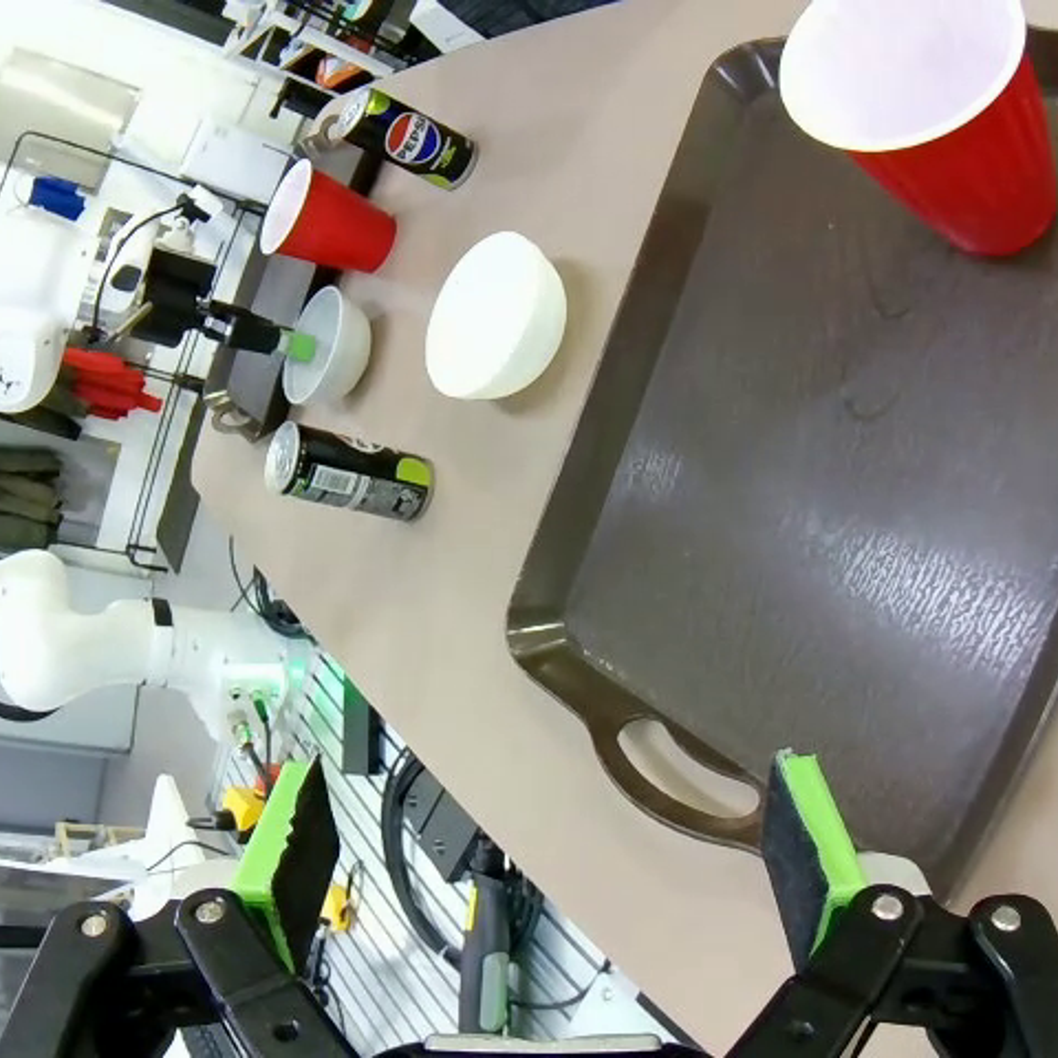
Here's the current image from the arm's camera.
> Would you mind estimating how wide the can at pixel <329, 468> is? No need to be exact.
From the image, the width of the can at pixel <329, 468> is estimated at 2 inches.
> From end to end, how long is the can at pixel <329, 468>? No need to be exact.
Judging from the image, the can at pixel <329, 468> is about 5 inches long.
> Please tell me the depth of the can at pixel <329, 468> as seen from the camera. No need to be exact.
The distance between the camera and the can at pixel <329, 468> comes out to 21 inches.
